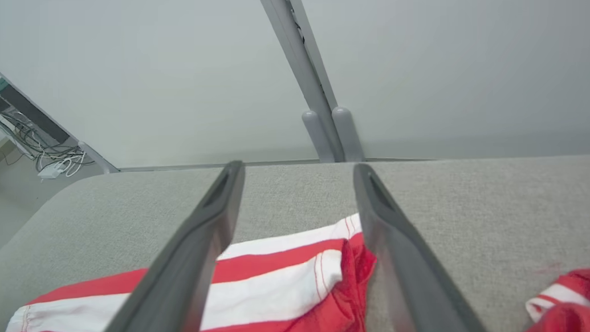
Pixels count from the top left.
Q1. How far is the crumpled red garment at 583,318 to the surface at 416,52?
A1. 414 millimeters

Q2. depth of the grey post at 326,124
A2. 633 millimeters

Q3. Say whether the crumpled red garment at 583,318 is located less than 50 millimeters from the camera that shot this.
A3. no

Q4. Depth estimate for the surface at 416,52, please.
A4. 437 millimeters

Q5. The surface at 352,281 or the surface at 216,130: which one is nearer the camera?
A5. the surface at 352,281

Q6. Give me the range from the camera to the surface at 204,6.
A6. 497 millimeters

